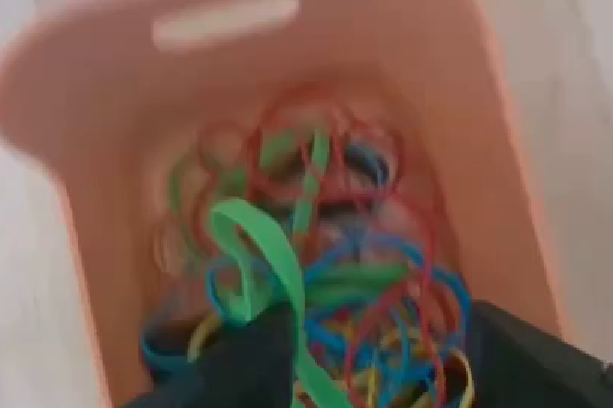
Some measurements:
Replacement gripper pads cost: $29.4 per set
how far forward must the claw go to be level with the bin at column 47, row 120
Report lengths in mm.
64
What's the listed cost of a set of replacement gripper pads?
A set of replacement gripper pads costs $29.4.
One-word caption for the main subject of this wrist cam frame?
Bands
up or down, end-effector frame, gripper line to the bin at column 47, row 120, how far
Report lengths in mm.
up 41
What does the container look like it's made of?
Probably plastic
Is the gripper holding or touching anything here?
Its dark fingers are down among the colourful stretchy loops, but it's too blurry to tell if it has gripped any.
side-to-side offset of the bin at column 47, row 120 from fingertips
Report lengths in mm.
left 100
